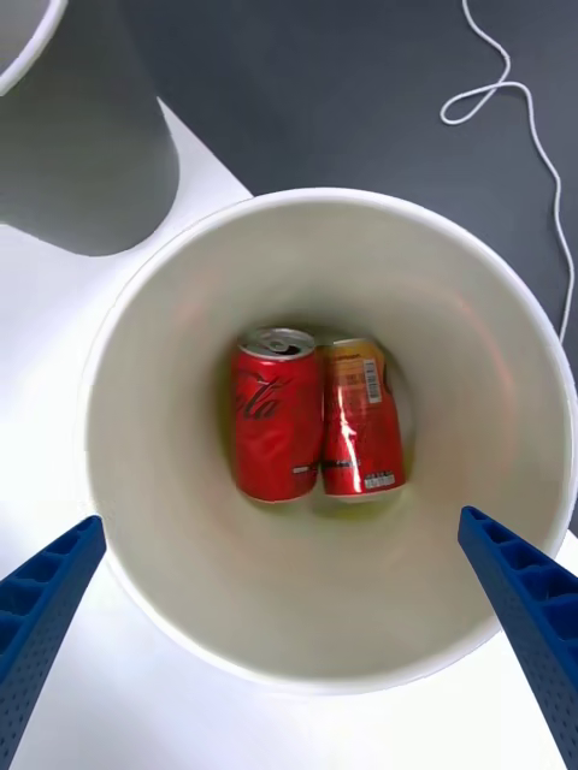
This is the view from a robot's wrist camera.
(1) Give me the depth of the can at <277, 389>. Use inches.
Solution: Maybe 12.5 in.
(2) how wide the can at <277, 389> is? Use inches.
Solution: Approximately 2.5 in.
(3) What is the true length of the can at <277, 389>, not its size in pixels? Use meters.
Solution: It comes to about 0.126 m.
